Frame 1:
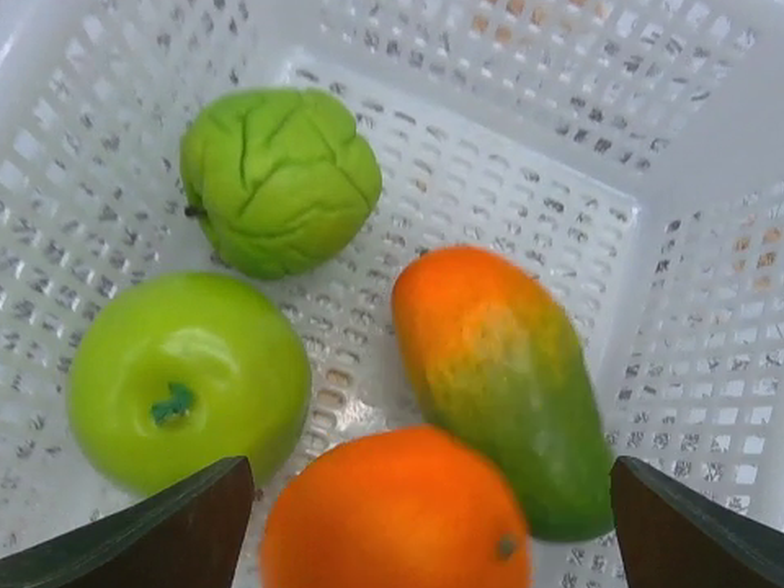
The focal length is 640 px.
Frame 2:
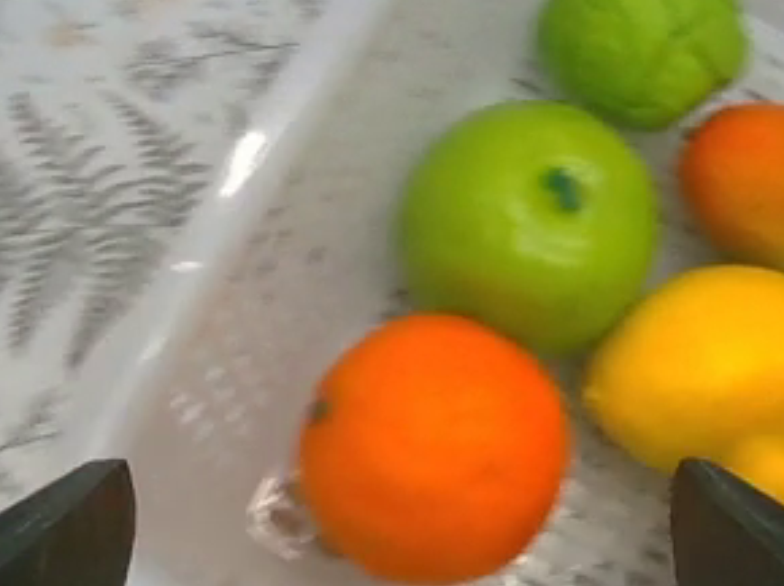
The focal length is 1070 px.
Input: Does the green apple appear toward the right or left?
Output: right
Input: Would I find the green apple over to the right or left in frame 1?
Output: left
